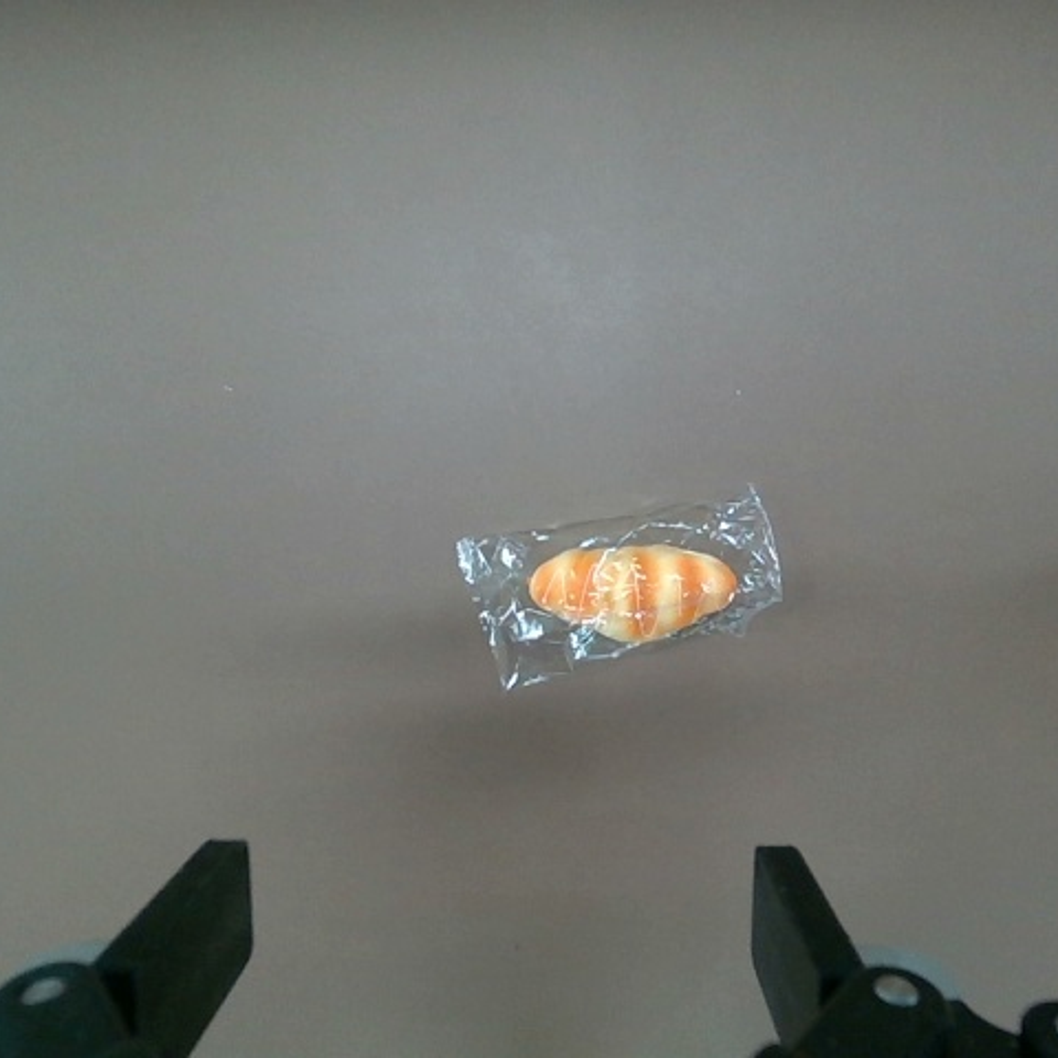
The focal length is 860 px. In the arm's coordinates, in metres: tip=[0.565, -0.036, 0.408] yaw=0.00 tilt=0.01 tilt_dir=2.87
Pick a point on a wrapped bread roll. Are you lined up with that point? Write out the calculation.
Wrapped bread roll: pixel (631, 589)
Spot straight below the gripper: (544, 521)
Error right in the picture ≈ 0.054 m
Error up in the picture ≈ -0.037 m
Picture right, in the arm's axes = (cos(yaw), sin(yaw)) = (cos(0.00), sin(0.00)) = (1.000, 0.000)
Picture up, in the arm's axes = (-sin(yaw), cos(yaw)) = (0.000, 1.000)
Move = error right × picture right + error up × picture up = 0.054 × (1.000, 0.000) + (-0.037) × (0.000, 1.000) = (0.054, -0.037) m
Goal = tip + move = (0.565, -0.036) + (0.054, -0.037) = (0.619, -0.073) m
Length of the move = √(0.054² + (-0.037)²) = 0.065 m
Lined up (within 0.02 m)? 0.065 ≥ 0.02, so no
